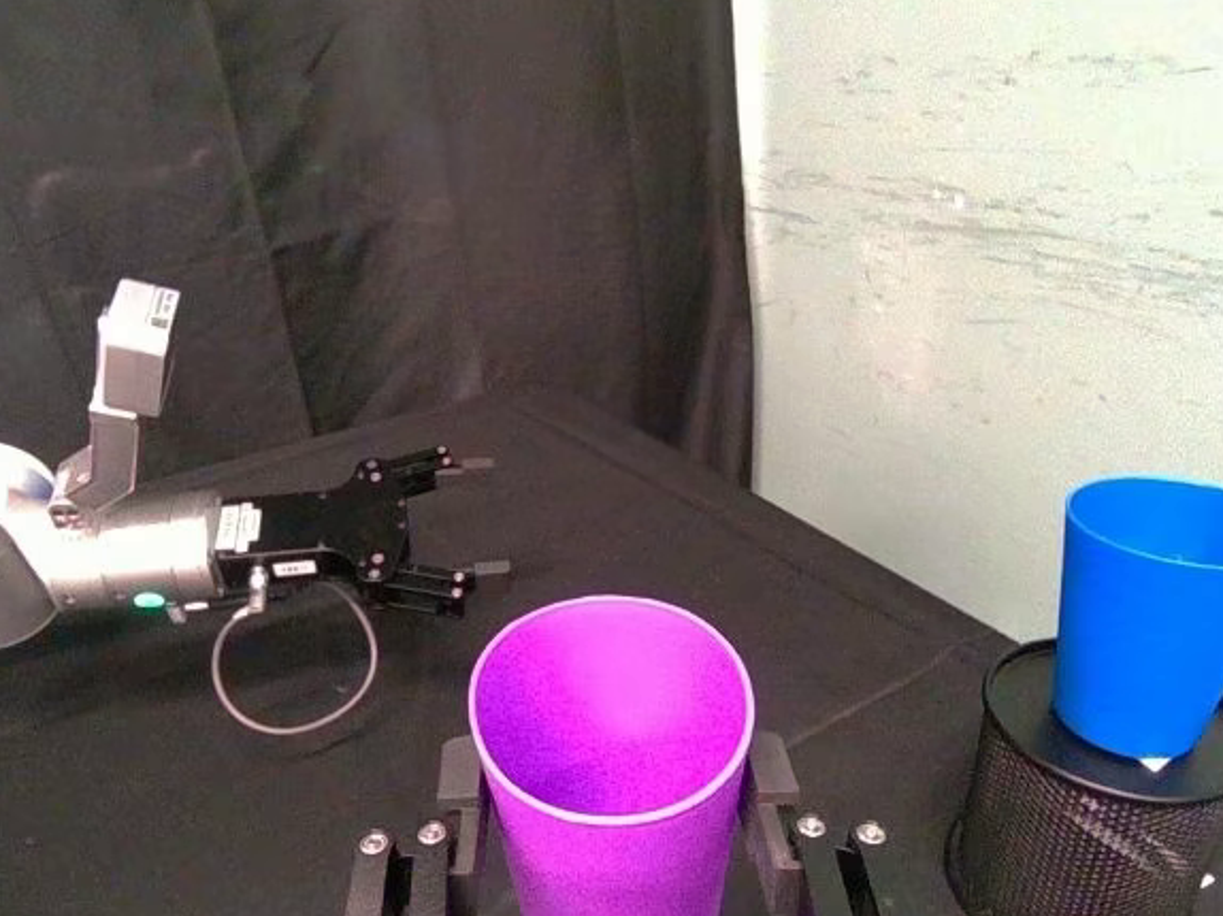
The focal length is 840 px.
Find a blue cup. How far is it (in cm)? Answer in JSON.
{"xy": [1149, 612], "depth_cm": 25.3}
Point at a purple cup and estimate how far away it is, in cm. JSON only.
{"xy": [612, 784], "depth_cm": 18.2}
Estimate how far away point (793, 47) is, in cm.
85.8
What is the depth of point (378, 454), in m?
0.81
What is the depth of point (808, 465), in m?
1.03
